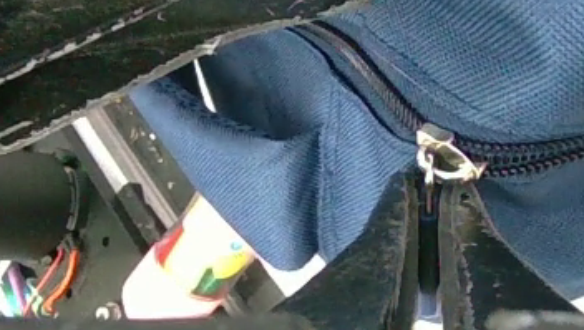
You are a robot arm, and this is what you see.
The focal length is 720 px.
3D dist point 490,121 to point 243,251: 24.0 cm.
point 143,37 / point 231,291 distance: 26.3 cm.
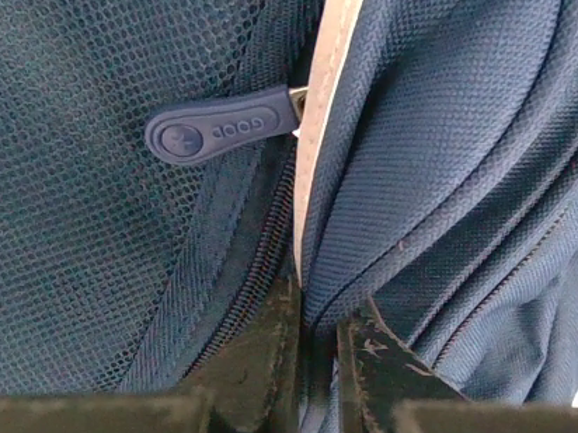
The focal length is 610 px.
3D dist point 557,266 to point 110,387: 11.5 cm.
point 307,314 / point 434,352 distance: 4.0 cm.
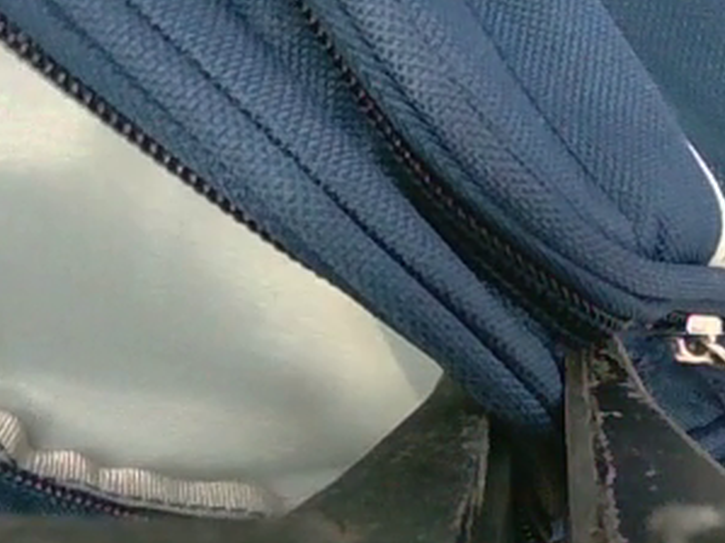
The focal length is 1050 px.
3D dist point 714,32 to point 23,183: 14.4 cm.
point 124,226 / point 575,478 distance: 14.3 cm.
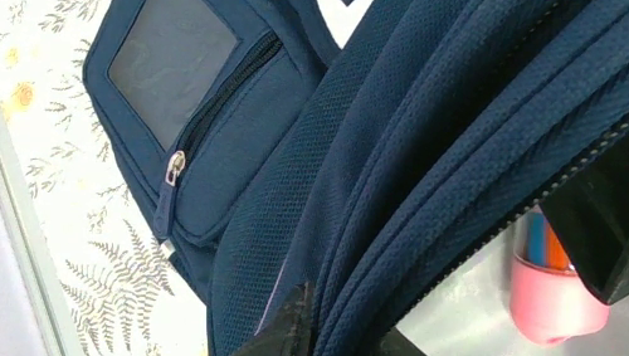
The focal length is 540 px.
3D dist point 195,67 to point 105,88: 8.0 cm.
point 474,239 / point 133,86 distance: 31.6 cm.
